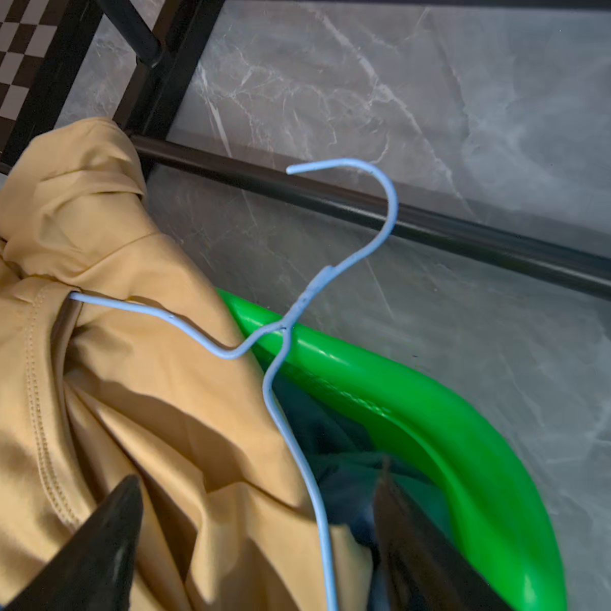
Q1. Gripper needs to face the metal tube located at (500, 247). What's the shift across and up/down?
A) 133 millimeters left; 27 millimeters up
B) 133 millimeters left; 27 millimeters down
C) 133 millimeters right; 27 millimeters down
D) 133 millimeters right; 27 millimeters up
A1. D

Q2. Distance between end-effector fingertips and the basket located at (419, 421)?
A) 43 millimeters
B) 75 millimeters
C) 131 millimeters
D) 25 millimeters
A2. B

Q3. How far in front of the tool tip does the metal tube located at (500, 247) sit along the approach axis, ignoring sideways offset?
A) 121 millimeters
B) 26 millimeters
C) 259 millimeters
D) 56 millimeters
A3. A

